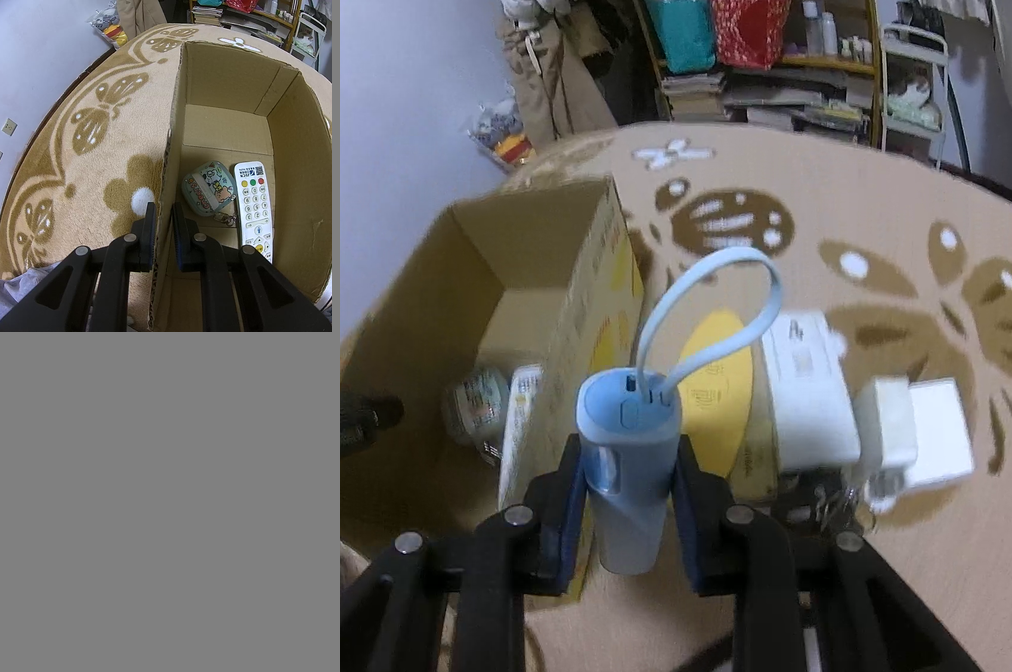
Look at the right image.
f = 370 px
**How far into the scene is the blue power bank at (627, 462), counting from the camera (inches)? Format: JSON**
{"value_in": 3.8}

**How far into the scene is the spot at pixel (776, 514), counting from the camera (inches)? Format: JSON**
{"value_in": 7.1}

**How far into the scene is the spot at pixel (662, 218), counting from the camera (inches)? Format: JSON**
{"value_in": 13.7}

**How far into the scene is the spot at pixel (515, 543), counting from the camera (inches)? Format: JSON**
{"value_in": 2.5}

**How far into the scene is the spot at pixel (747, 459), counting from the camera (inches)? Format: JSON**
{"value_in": 8.2}

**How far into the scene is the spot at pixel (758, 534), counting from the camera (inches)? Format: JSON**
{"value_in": 2.7}

